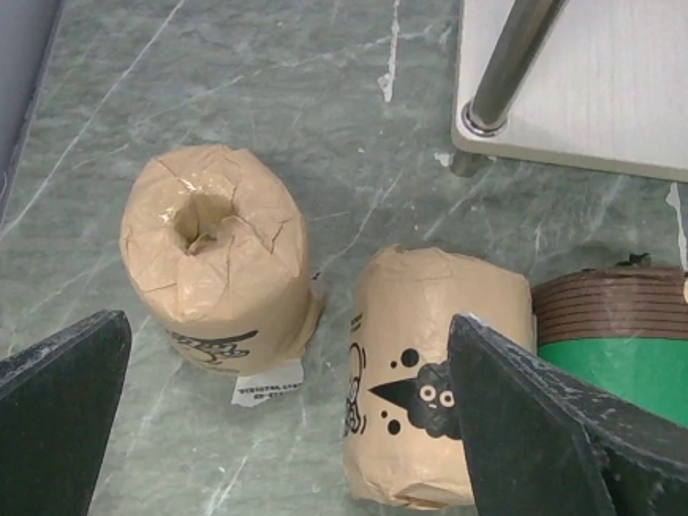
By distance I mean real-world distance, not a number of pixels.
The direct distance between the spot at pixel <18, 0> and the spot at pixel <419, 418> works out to 43.6 cm.
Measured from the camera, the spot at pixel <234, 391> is 41.2 cm away.
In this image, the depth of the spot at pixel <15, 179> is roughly 45.5 cm.
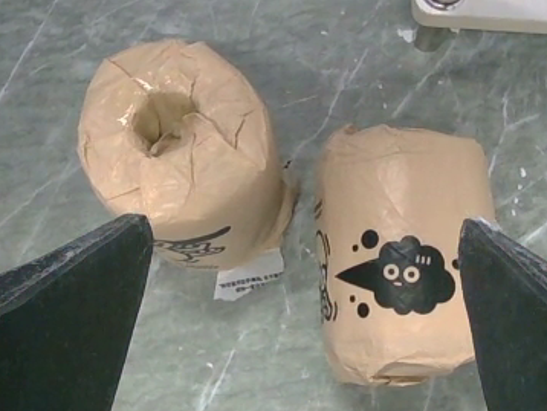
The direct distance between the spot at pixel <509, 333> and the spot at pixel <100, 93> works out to 26.8 cm.
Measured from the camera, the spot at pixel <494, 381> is 12.1 cm away.
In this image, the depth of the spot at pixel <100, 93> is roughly 32.6 cm.
